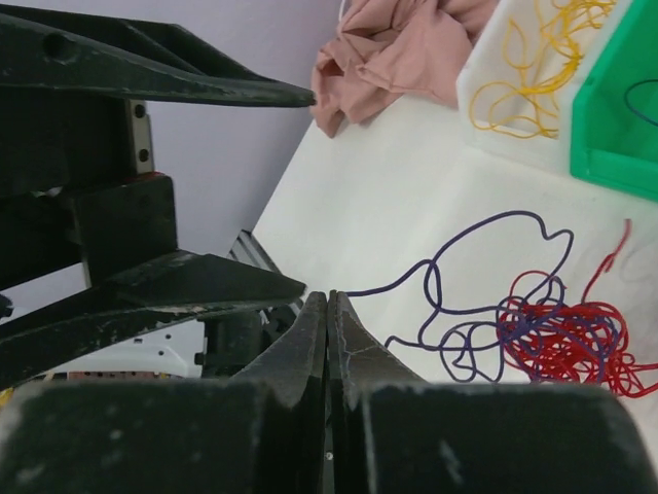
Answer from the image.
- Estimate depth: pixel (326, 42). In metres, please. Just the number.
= 0.733
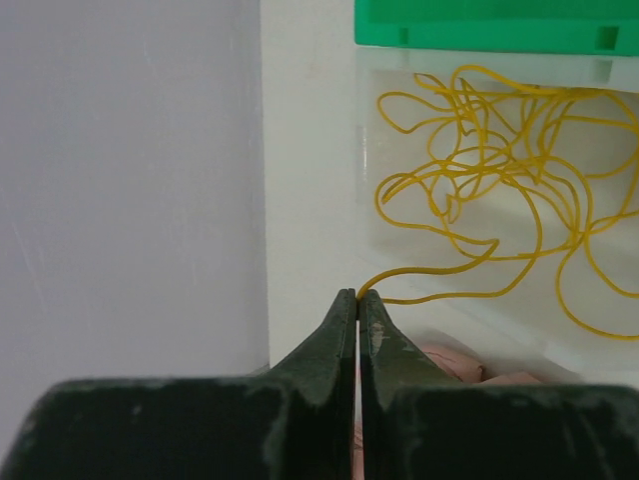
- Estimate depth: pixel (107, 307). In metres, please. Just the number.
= 0.493
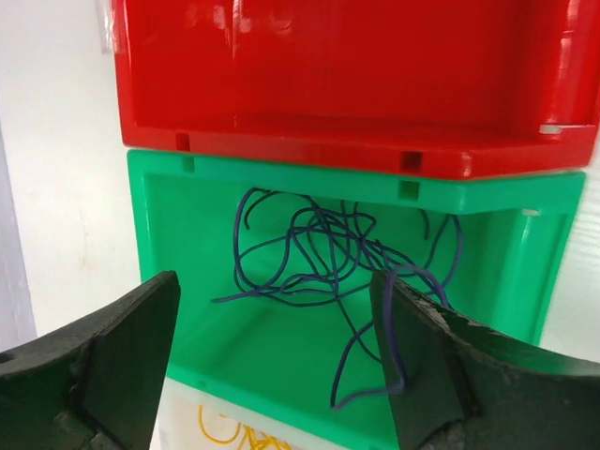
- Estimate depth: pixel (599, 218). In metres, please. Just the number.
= 0.181
